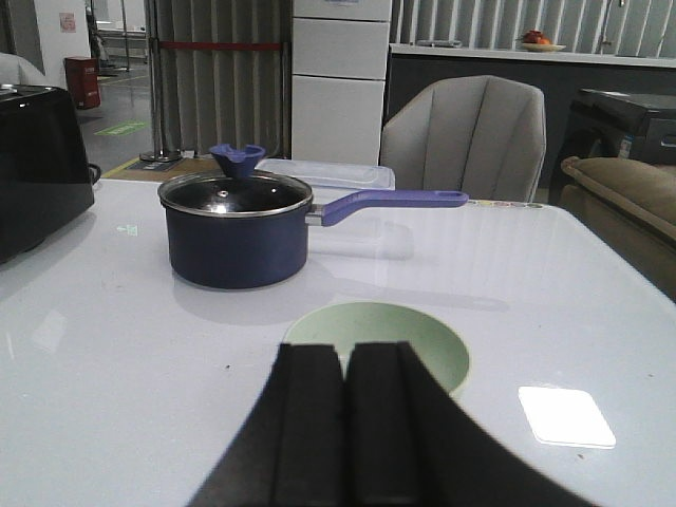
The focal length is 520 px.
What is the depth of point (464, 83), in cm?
158.4
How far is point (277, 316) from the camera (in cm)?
51.8
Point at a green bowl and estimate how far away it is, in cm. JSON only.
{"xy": [345, 324], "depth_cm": 43.5}
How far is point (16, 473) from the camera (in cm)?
32.8
